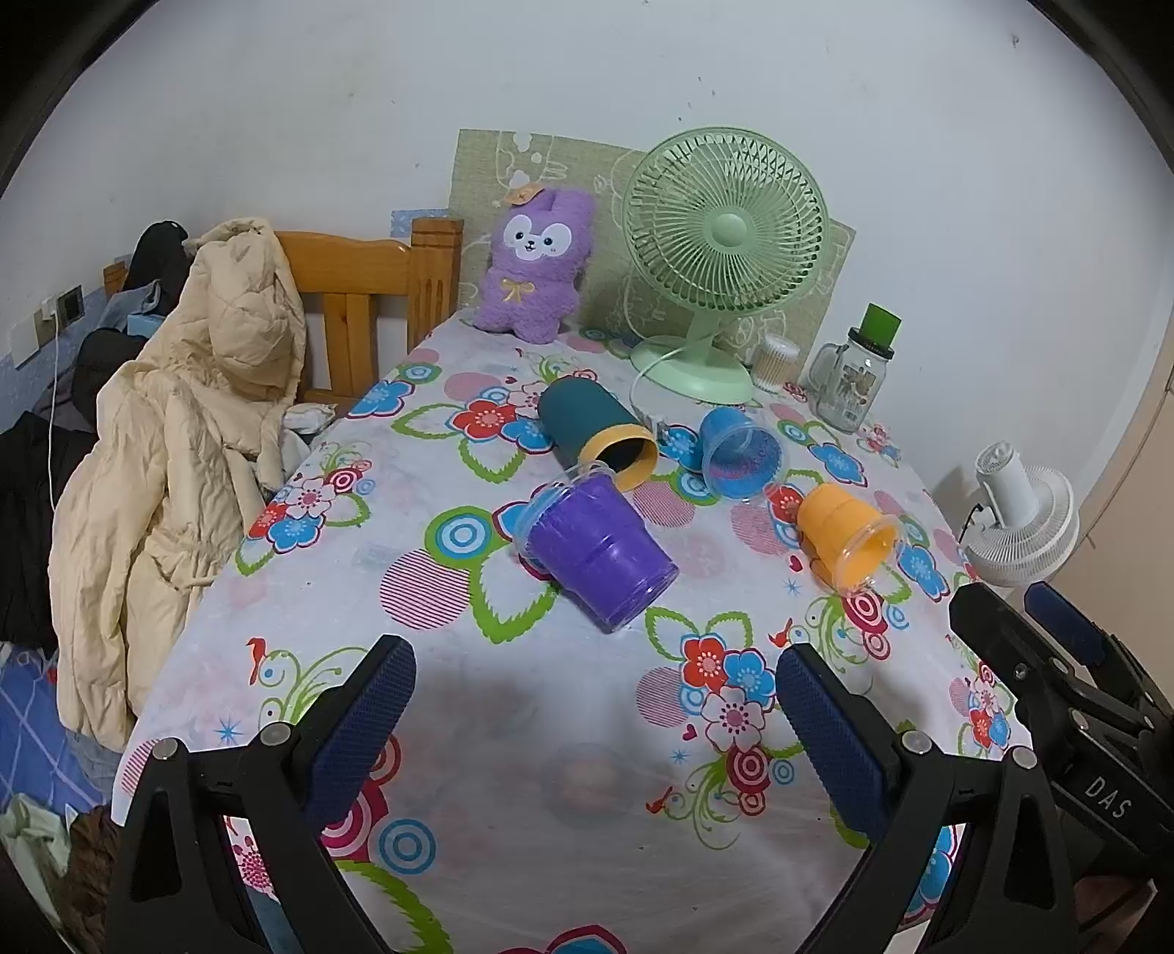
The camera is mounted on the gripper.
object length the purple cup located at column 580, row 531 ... 9.3 cm
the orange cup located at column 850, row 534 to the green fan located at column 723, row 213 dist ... 31.8 cm
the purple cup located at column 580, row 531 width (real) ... 6.1 cm
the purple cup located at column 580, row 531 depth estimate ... 25.6 cm
